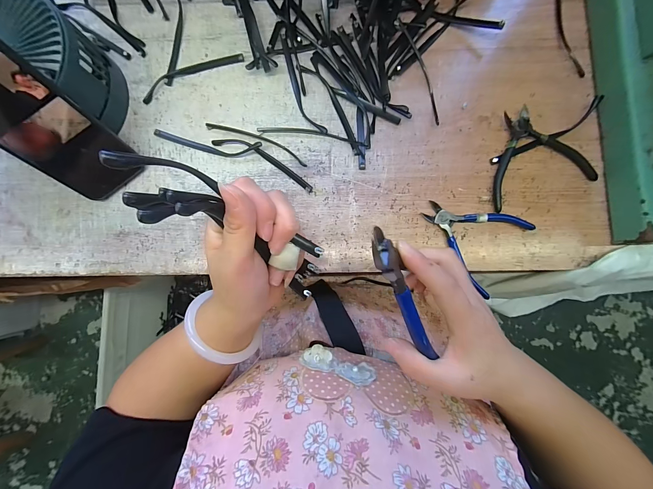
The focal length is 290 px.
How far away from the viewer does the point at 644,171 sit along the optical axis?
30.8cm

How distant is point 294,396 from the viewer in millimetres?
230

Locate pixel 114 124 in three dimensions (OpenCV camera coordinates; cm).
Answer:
(-25.8, -14.6, 35.4)

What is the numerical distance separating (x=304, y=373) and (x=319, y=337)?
2.88 inches

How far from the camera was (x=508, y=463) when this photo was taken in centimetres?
21.1

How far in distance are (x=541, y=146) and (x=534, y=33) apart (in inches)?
5.78

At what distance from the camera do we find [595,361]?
1.047 metres

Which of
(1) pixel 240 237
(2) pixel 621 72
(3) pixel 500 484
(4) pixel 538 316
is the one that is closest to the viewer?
(1) pixel 240 237

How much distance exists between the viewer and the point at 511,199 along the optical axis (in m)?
0.351

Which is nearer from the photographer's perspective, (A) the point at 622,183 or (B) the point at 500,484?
(B) the point at 500,484

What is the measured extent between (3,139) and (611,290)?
1.015m

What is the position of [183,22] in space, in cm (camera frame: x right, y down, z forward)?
(-18.5, -28.8, 37.7)

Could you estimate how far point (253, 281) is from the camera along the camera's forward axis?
193mm

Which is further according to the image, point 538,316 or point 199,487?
point 538,316

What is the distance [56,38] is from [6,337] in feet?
4.028

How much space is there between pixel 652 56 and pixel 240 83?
46.1 centimetres

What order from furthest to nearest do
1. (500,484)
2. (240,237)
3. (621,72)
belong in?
(621,72)
(500,484)
(240,237)

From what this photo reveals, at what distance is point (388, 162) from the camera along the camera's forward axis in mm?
358

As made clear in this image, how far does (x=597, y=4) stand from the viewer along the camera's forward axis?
1.156ft

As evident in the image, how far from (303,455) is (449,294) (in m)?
0.145

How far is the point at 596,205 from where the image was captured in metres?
0.346

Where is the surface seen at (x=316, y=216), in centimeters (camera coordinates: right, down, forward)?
(-1.2, -3.4, 35.5)

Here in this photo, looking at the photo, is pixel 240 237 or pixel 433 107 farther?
pixel 433 107
